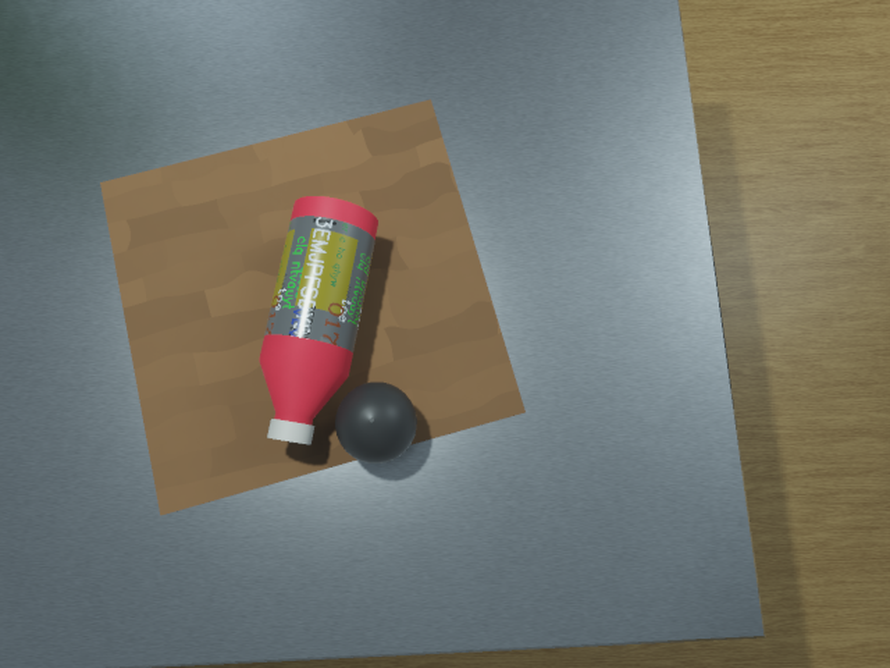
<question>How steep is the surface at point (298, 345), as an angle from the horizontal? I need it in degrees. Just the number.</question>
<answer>1</answer>
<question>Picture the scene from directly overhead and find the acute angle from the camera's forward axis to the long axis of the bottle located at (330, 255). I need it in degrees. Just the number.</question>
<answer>9</answer>
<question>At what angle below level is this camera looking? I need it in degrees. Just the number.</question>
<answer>79</answer>
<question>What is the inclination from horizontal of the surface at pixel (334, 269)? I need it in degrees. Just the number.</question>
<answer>25</answer>
